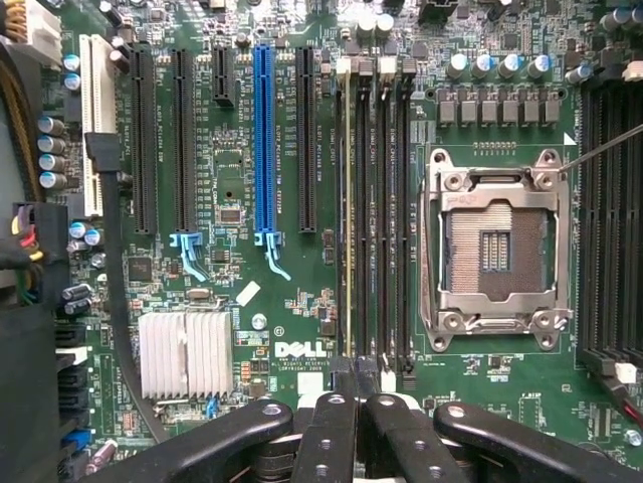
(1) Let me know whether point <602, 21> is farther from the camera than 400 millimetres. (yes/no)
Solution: no
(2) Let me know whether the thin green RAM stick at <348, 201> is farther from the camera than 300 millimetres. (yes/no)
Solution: no
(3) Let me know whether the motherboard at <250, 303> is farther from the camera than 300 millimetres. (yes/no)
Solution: no
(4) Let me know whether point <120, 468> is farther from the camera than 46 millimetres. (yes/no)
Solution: yes
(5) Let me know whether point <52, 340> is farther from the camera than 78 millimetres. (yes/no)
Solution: yes
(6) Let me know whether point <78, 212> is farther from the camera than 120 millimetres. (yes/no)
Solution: yes
